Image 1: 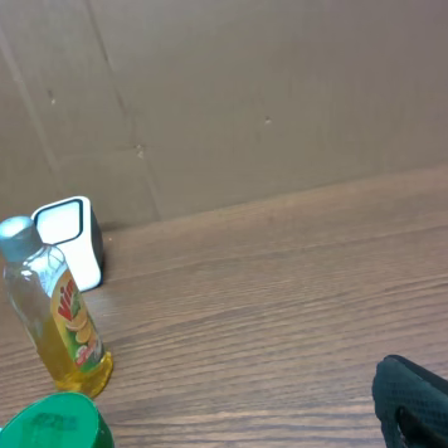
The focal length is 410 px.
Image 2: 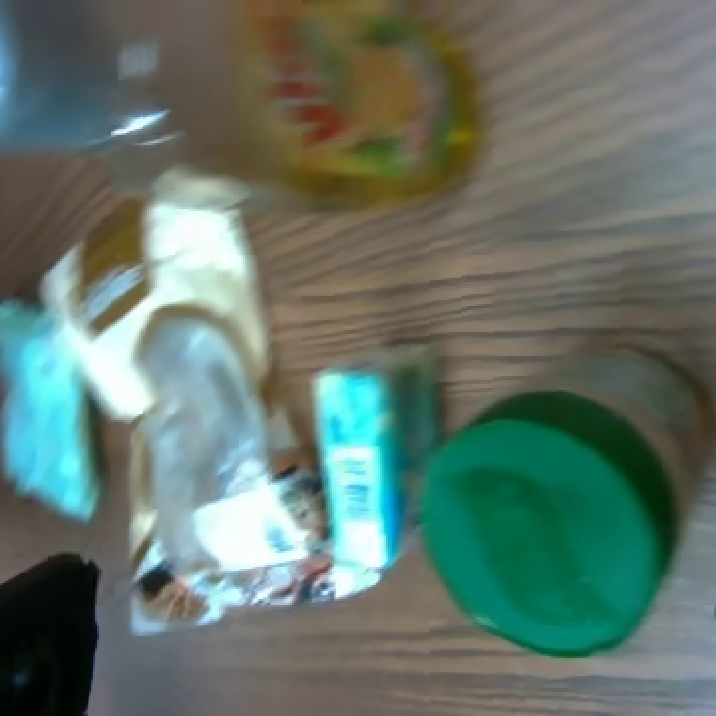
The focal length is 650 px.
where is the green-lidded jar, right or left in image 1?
Left.
